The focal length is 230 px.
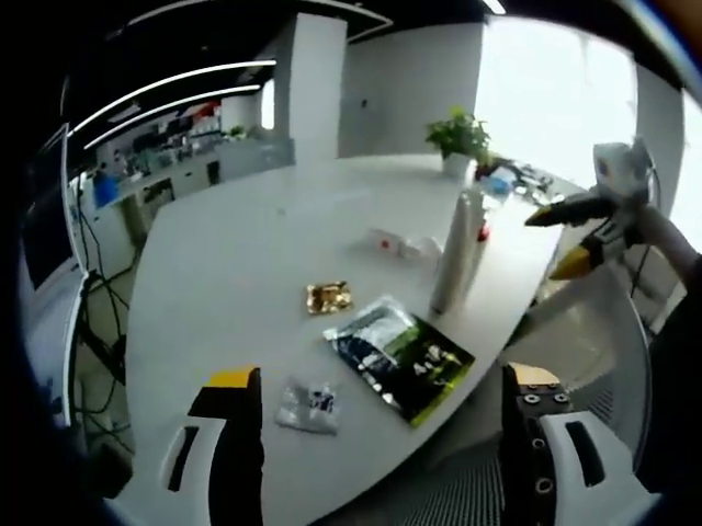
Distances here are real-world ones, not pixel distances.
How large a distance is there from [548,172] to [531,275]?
210.0 cm

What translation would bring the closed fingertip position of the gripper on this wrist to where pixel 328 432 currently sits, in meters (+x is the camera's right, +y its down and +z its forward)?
(-0.042, 0.109, 0.060)

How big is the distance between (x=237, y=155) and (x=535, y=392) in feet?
4.659

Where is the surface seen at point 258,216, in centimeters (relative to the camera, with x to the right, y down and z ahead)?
(-31.1, -14.3, 56.1)

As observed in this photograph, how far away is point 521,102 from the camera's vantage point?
149.5cm

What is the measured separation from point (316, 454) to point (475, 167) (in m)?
1.293

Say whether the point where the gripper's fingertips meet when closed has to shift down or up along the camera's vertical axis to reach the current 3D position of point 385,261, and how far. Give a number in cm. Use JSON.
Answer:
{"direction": "up", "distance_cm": 6.5}

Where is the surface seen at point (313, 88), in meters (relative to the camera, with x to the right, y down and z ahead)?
(-0.705, -2.111, 2.031)

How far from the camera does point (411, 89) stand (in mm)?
2199

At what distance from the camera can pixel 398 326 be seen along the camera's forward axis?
299 mm

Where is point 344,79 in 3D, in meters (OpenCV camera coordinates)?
(-0.423, -2.799, 2.559)

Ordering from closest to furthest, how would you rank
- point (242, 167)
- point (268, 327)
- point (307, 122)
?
point (268, 327)
point (242, 167)
point (307, 122)

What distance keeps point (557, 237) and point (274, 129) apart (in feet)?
10.291

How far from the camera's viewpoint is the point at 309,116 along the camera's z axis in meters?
2.271

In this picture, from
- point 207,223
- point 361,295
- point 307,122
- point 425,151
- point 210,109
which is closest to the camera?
point 361,295

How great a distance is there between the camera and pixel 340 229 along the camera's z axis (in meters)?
0.511

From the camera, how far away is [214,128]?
3290 millimetres

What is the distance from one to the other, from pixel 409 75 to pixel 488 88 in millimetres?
1013

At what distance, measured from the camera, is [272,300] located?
324mm

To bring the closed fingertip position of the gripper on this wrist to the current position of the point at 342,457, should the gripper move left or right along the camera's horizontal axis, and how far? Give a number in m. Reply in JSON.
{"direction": "left", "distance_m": 0.026}

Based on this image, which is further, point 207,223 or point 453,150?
point 453,150

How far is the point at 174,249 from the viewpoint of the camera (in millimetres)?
420

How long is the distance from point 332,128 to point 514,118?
218.1 centimetres

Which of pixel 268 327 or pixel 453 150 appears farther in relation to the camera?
pixel 453 150

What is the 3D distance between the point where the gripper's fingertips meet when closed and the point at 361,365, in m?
0.139

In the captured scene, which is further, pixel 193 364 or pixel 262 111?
pixel 262 111

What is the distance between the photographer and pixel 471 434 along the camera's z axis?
189mm
